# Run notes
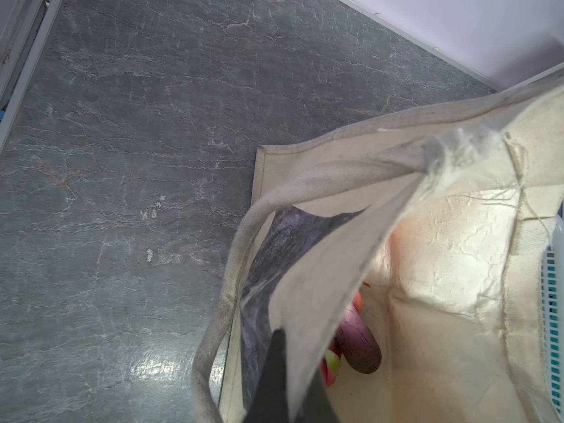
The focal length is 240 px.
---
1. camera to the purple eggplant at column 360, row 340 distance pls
273 mm
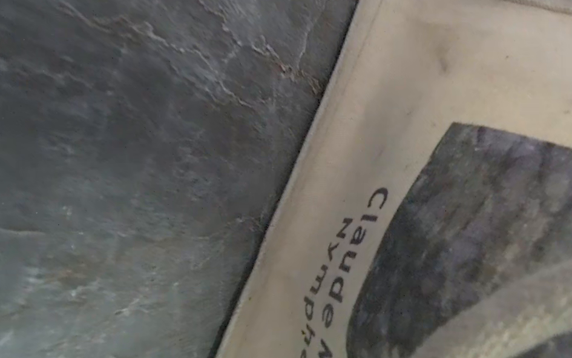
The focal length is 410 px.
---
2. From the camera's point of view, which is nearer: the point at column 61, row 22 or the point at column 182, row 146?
The point at column 61, row 22
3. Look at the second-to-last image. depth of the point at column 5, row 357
248 mm
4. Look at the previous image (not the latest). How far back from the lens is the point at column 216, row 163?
334 mm
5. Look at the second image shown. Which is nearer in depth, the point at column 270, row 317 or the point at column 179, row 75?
The point at column 179, row 75
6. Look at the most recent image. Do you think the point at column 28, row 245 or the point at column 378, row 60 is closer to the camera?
The point at column 28, row 245
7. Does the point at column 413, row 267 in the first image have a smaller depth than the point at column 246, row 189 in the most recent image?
Nope
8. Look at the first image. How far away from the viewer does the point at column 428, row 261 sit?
292 mm
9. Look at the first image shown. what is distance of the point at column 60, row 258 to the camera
270 mm
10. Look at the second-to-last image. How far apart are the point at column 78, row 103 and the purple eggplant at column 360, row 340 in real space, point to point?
428 mm
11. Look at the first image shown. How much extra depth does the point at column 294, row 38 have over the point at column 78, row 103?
103 mm
